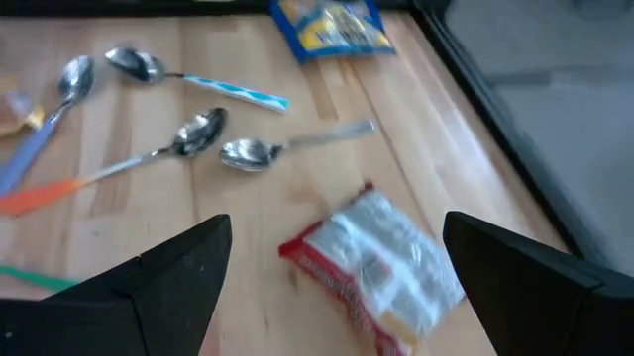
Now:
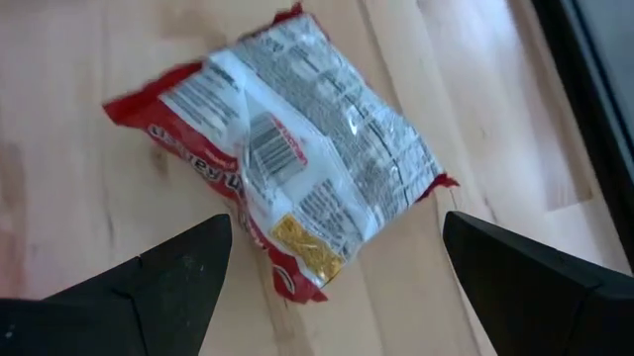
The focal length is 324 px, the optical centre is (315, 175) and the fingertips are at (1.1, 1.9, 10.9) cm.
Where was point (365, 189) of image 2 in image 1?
[429, 292]
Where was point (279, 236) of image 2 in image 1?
[384, 322]
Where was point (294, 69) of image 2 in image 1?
[380, 223]
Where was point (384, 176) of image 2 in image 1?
[439, 283]
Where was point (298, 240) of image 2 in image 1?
[394, 325]
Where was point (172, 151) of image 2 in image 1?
[309, 273]
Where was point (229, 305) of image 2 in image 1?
out of view
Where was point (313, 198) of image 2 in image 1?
[400, 298]
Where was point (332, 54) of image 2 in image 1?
[397, 213]
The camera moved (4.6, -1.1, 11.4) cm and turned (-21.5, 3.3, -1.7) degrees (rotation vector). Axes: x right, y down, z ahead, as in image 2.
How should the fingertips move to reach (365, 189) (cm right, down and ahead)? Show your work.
Same point in image 1: (429, 292)
Lens distortion: small
With the camera's turn undone = (429, 292) rotated by (21.5, -3.3, 1.7) degrees = (401, 168)
Parallax in x = 401 - 365 = 36 px
Pixels from centre = 401 - 315 = 86 px
Depth = (focal length · move right - pixels from centre · move ahead) / parallax = (324 · 4.6 - 86 · 11.4) / 36 = (1490.4 - 980.4) / 36 = 510 / 36 = 14.2 cm
Right of the camera = (x - centre x) · depth / focal length = (365 - 315) · 14.2 / 324 = 2.2 cm
Down from the camera = (y - centre y) · depth / focal length = (189 - 175) · 14.2 / 324 = 0.6 cm
From the fingertips = (right, down, depth) - fingertips = (2.2, 0.6, 14.2) - (1.1, 1.9, 10.9) = (1.1, -1.3, 3.3) cm
Would closing now pinch that exact spot? no
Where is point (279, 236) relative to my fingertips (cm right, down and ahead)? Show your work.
Same point in image 1: (384, 322)
Lens distortion: small
With the camera's turn undone = (384, 322) rotated by (21.5, -3.3, 1.7) degrees = (357, 192)
Parallax in x = 357 - 279 = 78 px
Pixels from centre = 357 - 315 = 42 px
Depth = (focal length · move right - pixels from centre · move ahead) / parallax = (324 · 4.6 - 42 · 11.4) / 78 = (1490.4 - 478.8) / 78 = 1011.6 / 78 = 13.0 cm
Right of the camera = (x - centre x) · depth / focal length = (279 - 315) · 13.0 / 324 = -1.4 cm
Down from the camera = (y - centre y) · depth / focal length = (236 - 175) · 13.0 / 324 = 2.4 cm
From the fingertips = (right, down, depth) - fingertips = (-1.4, 2.4, 13.0) - (1.1, 1.9, 10.9) = (-2.5, 0.5, 2.1) cm
Would closing now pinch that exact spot? no
